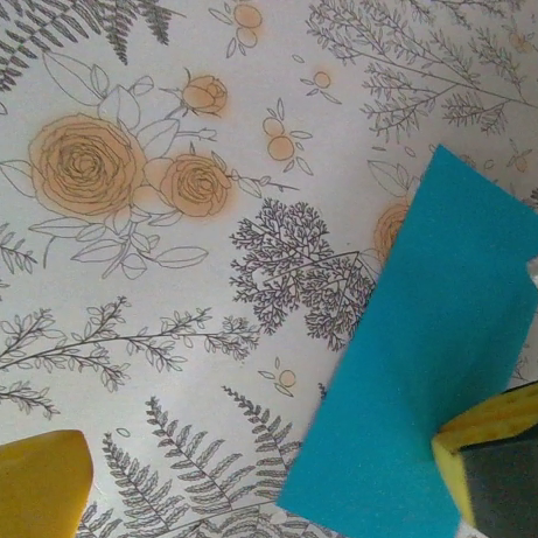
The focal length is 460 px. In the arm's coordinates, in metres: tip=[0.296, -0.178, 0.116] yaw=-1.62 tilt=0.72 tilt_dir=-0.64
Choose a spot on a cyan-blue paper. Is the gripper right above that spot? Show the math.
Cyan-blue paper: pixel (434, 349)
Spot straight below the gripper: (207, 395)
Offset right in the picture ≈ 0.114 m
Offset up in the picture ≈ 0.017 m
Picture right, in the arm's axes = (cos(yaw), sin(yaw)) = (cos(-1.62), sin(-1.62)) = (-0.049, -0.999)
Picture up, in the arm's axes = (-sin(yaw), cos(yaw)) = (0.999, -0.049)
Move = offset right × picture right + offset up × picture up = 0.114 × (-0.049, -0.999) + 0.017 × (0.999, -0.049) = (0.011, -0.115) m
Goal = tip + move = (0.296, -0.178) + (0.011, -0.115) = (0.307, -0.293) m
Length of the move = √(0.011² + (-0.115)²) = 0.116 m
Lined up (within 0.02 m)? 0.116 ≥ 0.02, so no
